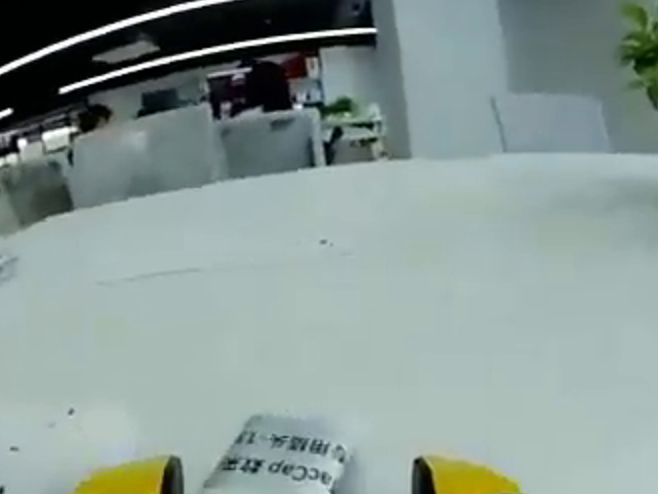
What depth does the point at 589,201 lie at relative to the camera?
0.473 metres

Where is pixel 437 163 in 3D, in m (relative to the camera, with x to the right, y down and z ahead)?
(0.221, -0.174, 0.837)

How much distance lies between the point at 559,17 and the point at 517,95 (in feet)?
6.677

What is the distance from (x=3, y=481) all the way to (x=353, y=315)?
207 mm

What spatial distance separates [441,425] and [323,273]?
0.186 m

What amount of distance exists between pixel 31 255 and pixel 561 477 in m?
0.673

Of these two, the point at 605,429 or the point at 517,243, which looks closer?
the point at 605,429

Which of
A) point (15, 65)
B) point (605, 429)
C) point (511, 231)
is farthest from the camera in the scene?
point (15, 65)

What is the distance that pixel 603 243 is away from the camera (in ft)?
1.087

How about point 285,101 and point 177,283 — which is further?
point 285,101

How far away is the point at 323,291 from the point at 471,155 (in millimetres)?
2492

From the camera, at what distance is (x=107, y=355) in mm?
233

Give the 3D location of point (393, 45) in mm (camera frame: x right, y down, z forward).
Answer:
(418, -1280, 2443)

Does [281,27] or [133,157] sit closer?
[133,157]

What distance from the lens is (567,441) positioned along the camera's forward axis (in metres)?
0.134

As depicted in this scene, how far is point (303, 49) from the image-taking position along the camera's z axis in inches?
191.13

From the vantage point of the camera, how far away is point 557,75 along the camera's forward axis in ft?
8.464

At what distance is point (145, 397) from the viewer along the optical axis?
189 millimetres

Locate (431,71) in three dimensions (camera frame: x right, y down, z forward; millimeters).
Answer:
(627, -1073, 2367)

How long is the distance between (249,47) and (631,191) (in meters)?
4.985

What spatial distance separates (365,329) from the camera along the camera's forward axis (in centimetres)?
23.8

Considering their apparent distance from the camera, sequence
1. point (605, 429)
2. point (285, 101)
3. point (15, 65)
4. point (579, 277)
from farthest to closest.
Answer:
point (15, 65) > point (285, 101) > point (579, 277) > point (605, 429)

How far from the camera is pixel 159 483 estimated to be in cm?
8.2
